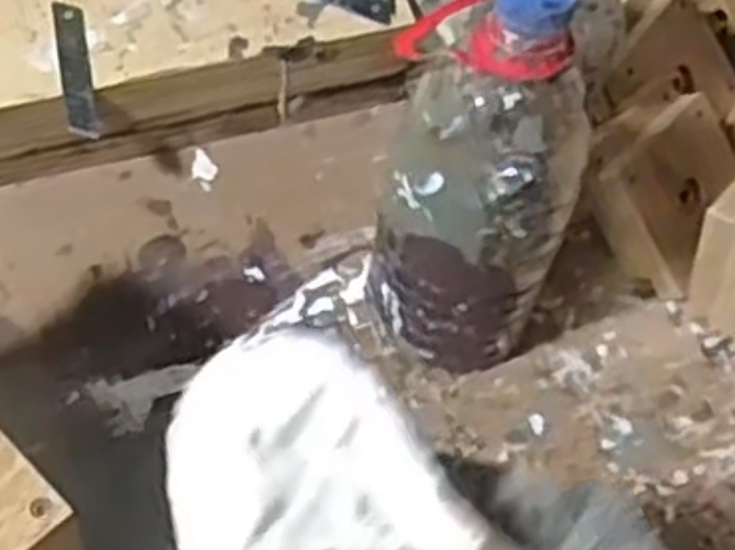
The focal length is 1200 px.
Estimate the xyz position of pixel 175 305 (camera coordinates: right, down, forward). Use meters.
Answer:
(-0.108, 0.018, 0.666)

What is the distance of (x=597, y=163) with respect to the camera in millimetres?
668

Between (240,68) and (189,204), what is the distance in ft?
0.289

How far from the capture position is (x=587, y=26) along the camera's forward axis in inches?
23.62

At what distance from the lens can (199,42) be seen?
0.677 meters

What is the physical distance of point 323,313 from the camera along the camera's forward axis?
2.209 feet

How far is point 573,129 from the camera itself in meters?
0.528

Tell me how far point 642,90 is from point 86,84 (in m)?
0.319

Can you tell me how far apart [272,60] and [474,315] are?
0.194 m

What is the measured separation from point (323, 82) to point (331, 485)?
0.428 meters

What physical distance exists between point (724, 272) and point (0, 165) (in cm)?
40.2

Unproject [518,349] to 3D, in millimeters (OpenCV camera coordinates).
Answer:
(80, 40, 669)

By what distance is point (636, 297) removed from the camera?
0.697 meters

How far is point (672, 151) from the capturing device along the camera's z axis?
688mm

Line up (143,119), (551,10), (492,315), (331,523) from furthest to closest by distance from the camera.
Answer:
1. (143,119)
2. (492,315)
3. (551,10)
4. (331,523)

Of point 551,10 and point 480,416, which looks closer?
point 551,10

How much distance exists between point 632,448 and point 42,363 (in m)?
0.312

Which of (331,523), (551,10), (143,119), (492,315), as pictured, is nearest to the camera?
(331,523)

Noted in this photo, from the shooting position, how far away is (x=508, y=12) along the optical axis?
48.7cm

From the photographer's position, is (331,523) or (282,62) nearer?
(331,523)

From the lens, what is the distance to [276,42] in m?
0.681

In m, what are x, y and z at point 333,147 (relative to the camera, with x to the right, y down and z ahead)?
(-0.021, -0.079, 0.738)

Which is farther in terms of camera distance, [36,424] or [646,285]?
[646,285]
